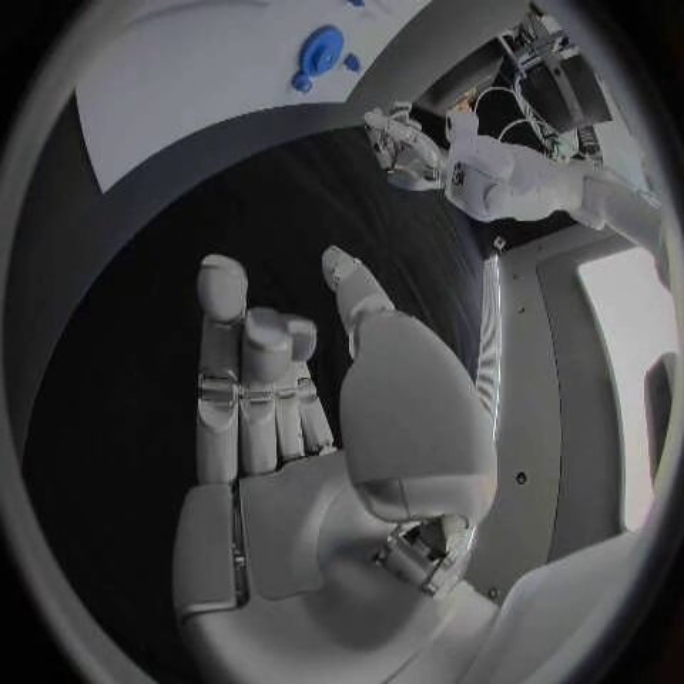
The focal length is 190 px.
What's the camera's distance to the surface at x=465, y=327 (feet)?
The camera is 4.7 ft from the surface at x=465, y=327.
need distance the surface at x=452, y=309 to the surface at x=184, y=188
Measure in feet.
The distance is about 5.3 ft.
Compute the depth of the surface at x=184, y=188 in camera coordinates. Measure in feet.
0.6 ft from the camera.
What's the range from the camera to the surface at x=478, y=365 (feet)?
That's 4.8 ft.
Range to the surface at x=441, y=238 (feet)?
That's 4.6 ft.
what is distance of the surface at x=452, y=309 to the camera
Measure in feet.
Roughly 4.4 ft from the viewpoint.
